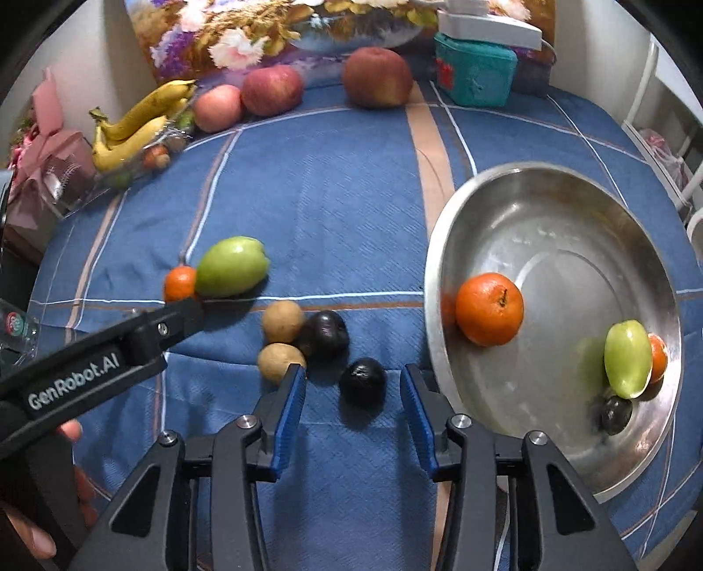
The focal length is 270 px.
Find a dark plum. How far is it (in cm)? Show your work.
Location: (363, 380)
Edges: (340, 378), (385, 388)
Size in pixels = √((385 - 340)² + (388 - 378)²) = 46 px
Physical size ≈ 2.4 cm
Distance = focal length · physical size / size in pixels = 270 · 2.4 / 46 = 14.1 cm
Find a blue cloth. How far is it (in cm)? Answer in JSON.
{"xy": [333, 211], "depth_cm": 18.7}
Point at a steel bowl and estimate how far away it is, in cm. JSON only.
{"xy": [549, 197], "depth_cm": 15.5}
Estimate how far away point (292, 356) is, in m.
0.14
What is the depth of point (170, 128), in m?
0.23
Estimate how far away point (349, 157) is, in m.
0.20
